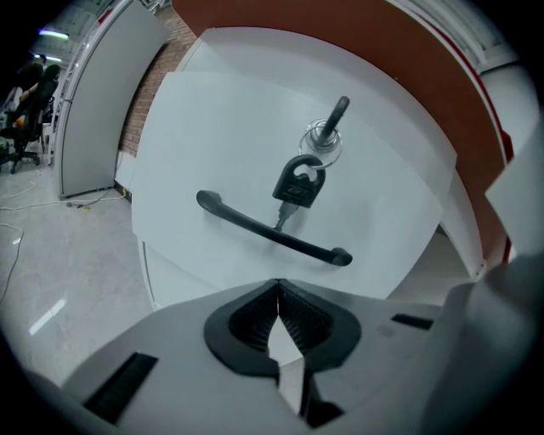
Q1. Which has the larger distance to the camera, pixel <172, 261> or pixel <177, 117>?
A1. pixel <172, 261>

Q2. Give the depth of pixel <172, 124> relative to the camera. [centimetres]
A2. 9.9

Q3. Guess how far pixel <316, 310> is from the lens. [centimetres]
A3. 6.2

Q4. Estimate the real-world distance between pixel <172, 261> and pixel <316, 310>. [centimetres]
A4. 16.1

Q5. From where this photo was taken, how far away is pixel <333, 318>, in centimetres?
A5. 5.4

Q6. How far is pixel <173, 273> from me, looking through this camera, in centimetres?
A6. 12.9

